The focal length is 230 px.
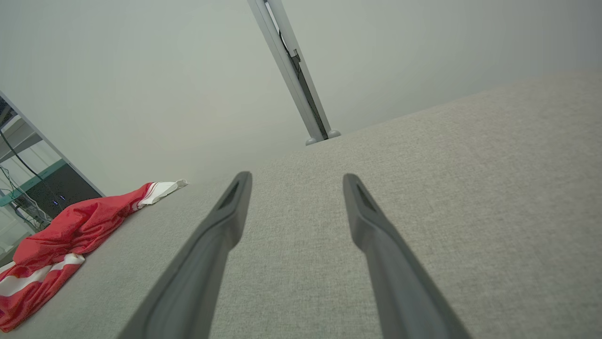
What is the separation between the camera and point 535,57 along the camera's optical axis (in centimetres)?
53.2

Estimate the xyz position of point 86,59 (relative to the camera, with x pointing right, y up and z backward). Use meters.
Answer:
(-0.656, 0.334, -0.685)

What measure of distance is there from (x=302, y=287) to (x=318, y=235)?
0.177 ft

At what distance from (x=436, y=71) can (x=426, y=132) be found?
15.38 inches

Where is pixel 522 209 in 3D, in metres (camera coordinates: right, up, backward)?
(0.174, -0.033, -0.173)

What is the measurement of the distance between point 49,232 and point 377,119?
812 millimetres

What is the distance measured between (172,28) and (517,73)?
0.905m

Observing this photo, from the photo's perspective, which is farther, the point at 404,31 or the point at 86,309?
the point at 404,31

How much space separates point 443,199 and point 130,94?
903mm

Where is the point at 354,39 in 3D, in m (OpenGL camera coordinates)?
(0.138, 0.321, -0.577)

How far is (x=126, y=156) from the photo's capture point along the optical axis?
0.897m

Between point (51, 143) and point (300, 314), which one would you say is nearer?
point (300, 314)

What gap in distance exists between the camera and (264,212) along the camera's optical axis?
0.307 meters

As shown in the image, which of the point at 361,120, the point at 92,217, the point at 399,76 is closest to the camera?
the point at 92,217

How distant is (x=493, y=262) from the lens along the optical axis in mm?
154

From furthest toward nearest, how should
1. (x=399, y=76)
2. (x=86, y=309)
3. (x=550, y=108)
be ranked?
(x=399, y=76) → (x=86, y=309) → (x=550, y=108)

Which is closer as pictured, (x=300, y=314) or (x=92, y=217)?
(x=300, y=314)

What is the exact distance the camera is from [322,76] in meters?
0.641

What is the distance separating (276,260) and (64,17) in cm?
91.7

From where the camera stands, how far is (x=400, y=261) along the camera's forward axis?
6.4cm

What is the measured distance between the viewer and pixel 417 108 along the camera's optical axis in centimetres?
65.1

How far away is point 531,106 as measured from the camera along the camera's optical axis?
268 millimetres

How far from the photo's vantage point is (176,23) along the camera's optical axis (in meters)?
0.604
